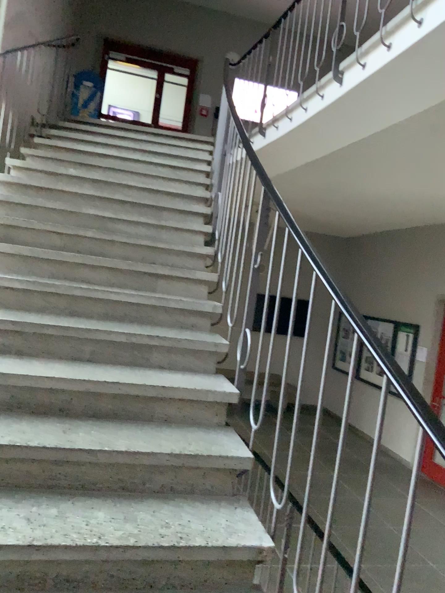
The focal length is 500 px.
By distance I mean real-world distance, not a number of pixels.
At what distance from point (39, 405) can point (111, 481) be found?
0.44 m

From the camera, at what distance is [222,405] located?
210 centimetres

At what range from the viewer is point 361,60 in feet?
10.1

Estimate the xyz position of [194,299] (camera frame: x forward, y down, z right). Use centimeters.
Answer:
(281, 5, -15)

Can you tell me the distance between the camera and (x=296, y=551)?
6.22 feet

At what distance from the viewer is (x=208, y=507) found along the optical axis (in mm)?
1681

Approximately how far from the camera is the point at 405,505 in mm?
1065

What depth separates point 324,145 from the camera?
412 centimetres

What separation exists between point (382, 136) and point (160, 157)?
209 centimetres

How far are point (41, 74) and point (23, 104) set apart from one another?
0.44 m

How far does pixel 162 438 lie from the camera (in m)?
1.87

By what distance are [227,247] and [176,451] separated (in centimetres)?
143

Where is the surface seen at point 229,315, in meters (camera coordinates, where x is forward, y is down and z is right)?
(2.60, 0.13, 0.04)

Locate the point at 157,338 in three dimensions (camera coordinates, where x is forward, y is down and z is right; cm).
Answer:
(241, 23, -31)

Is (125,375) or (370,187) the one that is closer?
(125,375)

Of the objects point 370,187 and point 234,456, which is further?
point 370,187

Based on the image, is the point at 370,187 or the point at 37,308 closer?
the point at 37,308

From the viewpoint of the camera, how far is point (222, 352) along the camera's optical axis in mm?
2404

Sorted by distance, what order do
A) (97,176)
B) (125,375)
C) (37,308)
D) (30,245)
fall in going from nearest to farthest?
(125,375) < (37,308) < (30,245) < (97,176)

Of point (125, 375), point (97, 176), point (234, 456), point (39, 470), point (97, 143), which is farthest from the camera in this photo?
point (97, 143)

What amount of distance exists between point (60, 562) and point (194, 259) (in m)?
2.02

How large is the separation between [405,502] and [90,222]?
9.13 ft

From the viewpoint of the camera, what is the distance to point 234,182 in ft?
10.5
